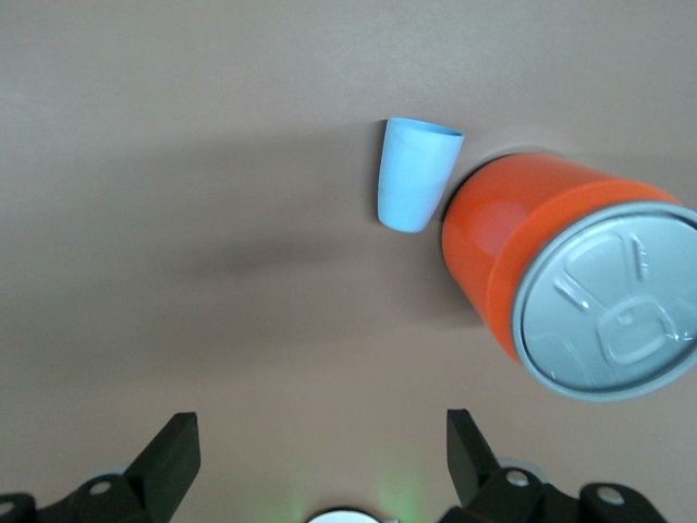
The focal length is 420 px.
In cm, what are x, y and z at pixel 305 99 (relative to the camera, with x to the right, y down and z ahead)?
(-4.7, -17.0, 43.6)

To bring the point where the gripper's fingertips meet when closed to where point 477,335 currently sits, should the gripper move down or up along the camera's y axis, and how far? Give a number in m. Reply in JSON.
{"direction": "down", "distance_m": 0.034}

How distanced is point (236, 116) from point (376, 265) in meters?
0.228

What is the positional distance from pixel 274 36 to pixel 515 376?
0.510 metres

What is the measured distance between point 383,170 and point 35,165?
37.5 cm

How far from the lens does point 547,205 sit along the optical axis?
32.1cm

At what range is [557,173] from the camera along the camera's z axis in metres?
0.365

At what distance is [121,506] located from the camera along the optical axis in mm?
97

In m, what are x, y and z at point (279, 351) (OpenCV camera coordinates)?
(-0.094, 0.115, 0.549)

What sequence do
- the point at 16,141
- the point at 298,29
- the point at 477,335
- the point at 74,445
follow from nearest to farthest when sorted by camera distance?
1. the point at 298,29
2. the point at 16,141
3. the point at 477,335
4. the point at 74,445

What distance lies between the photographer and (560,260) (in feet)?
0.994

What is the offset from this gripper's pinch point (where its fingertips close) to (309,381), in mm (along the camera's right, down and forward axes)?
(-45, 101, 405)

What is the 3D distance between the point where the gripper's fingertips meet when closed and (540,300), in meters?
0.216

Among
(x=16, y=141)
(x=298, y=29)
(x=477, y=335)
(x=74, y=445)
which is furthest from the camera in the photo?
(x=74, y=445)

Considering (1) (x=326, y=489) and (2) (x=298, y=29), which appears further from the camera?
(1) (x=326, y=489)

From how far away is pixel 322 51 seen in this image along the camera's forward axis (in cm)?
41.9

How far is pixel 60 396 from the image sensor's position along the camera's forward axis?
566mm

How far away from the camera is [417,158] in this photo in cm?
40.4

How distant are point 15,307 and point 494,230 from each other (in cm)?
56.4

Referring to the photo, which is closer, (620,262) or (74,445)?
(620,262)

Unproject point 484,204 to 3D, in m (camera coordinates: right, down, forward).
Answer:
(0.126, -0.056, 0.400)

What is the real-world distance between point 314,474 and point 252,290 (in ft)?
1.042

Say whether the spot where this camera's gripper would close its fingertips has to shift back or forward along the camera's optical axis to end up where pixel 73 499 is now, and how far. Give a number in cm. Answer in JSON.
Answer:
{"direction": "back", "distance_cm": 6.6}

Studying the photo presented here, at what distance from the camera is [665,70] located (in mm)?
432

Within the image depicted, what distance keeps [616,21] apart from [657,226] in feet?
0.817

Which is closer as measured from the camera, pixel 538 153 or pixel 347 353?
pixel 538 153

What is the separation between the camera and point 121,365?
21.65 inches
